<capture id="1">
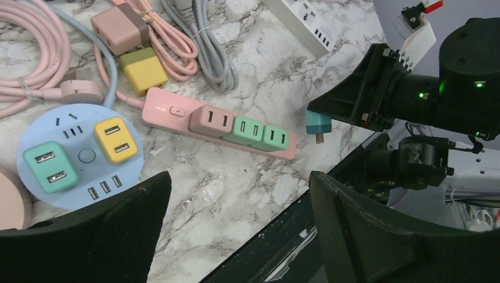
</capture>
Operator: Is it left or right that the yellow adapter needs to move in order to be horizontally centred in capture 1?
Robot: right
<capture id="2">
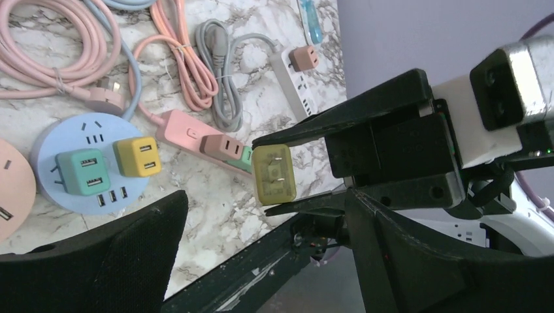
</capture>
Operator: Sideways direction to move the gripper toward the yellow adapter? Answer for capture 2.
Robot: left
